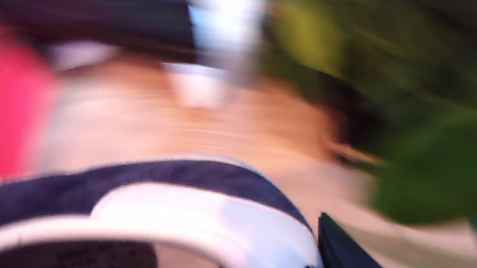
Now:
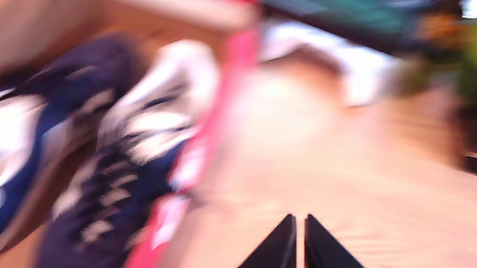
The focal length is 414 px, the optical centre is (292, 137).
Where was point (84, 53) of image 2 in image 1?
out of view
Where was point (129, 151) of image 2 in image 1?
out of view
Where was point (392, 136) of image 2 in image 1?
[257, 135]
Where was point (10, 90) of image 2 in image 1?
out of view
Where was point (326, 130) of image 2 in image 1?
[176, 145]
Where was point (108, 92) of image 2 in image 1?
out of view
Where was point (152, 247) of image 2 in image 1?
out of view
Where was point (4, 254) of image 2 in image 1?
out of view
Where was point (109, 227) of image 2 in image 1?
out of view
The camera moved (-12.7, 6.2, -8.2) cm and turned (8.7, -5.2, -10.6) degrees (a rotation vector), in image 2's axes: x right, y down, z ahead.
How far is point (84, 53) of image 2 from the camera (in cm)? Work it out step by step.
Same point in image 1: out of view, so can't triangulate
Estimated depth ~ 43.1 cm
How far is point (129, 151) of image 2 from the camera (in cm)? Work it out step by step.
Same point in image 1: out of view, so can't triangulate
Estimated depth ~ 35.0 cm
